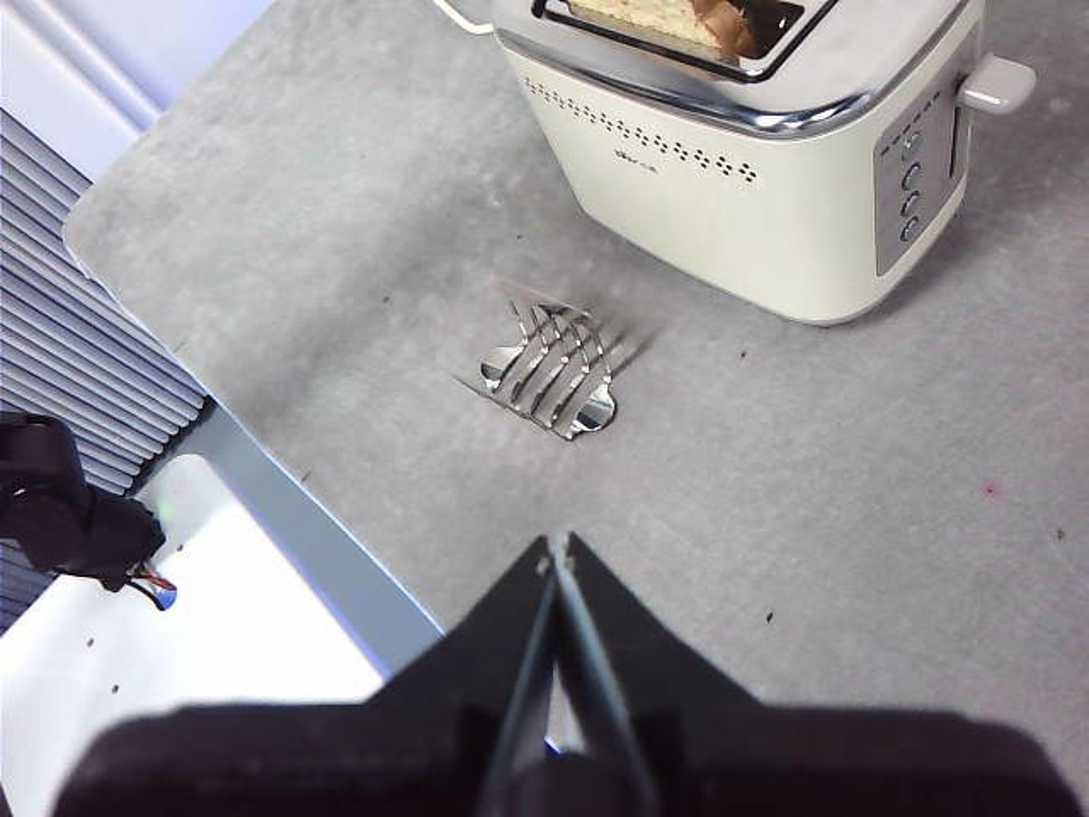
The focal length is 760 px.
If someone looks at this photo as it is, which side, right or left, should they search for the toaster?
Answer:
right
Would nudging the toaster rightward in the camera's view give it more room from the grey lever?
Answer:
no
